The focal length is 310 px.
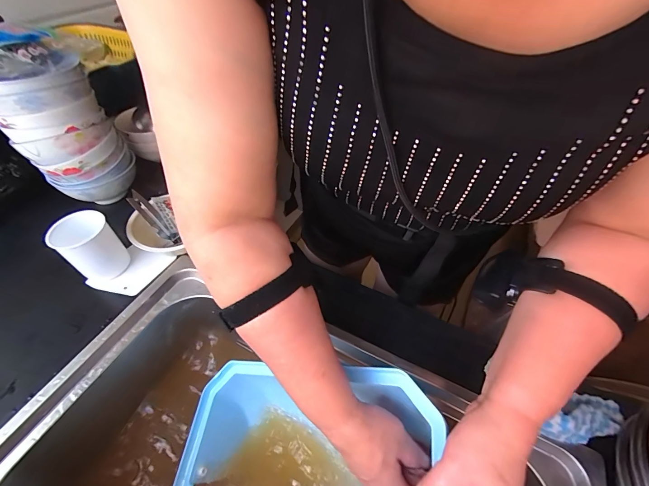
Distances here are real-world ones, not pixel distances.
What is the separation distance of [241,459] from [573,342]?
1.431 ft

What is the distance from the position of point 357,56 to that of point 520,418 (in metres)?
0.287

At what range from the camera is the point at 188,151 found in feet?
0.706

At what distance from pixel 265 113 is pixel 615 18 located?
188 millimetres

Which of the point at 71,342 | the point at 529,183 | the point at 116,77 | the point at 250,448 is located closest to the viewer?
the point at 529,183

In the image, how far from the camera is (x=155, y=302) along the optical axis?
17.32 inches

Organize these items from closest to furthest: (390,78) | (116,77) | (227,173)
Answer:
(390,78), (227,173), (116,77)

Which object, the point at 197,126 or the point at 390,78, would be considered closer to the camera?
the point at 390,78

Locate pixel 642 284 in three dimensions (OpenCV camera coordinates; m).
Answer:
(0.260, 0.034, 0.256)

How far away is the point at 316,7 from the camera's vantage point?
6.01 inches

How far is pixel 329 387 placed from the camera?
0.934 feet

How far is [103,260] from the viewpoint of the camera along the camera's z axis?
446 millimetres

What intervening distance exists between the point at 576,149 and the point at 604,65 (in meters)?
0.043

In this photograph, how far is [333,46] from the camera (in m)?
0.166

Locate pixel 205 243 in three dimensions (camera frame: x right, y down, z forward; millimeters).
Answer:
(-98, 0, 256)

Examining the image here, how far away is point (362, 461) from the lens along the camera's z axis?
0.291 meters

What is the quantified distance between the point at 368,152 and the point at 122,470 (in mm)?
519

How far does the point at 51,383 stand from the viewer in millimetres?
357

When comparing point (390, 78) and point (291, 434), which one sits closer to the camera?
point (390, 78)

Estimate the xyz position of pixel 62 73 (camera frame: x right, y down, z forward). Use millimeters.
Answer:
(-344, -223, 410)

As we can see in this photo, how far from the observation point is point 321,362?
283mm

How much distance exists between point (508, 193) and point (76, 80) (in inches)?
21.61
